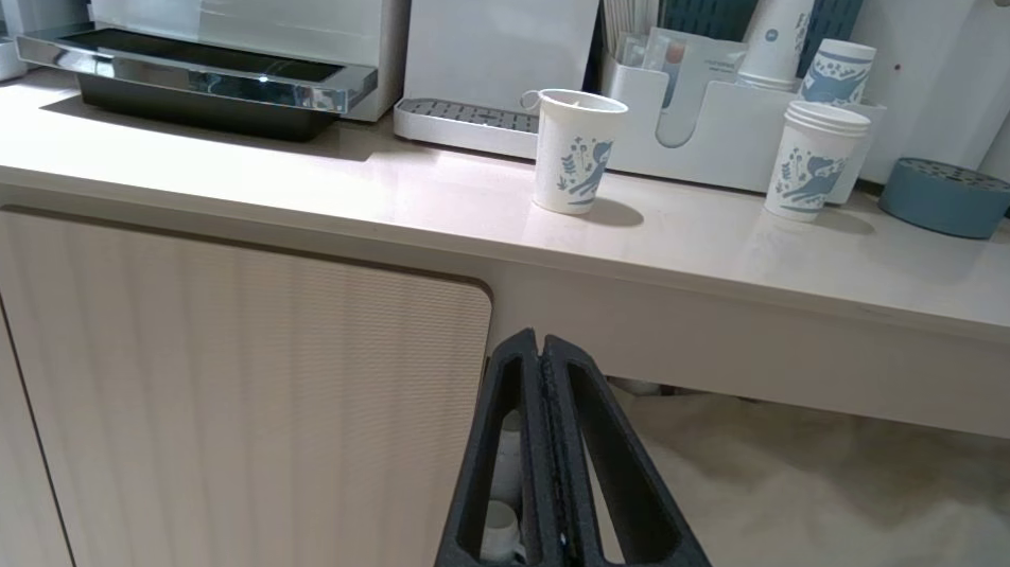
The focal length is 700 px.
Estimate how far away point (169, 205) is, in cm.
51.9
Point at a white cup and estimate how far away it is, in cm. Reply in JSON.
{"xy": [580, 116], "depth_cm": 54.1}
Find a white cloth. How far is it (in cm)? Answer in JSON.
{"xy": [887, 532], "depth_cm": 79.4}
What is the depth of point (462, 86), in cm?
75.4
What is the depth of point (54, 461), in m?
0.66
